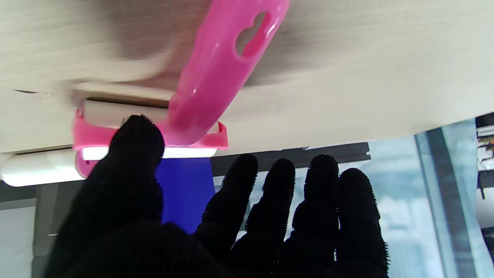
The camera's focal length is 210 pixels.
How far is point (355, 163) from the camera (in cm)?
62.1
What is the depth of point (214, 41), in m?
0.087
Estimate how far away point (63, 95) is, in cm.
14.2
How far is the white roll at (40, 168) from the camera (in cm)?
27.8
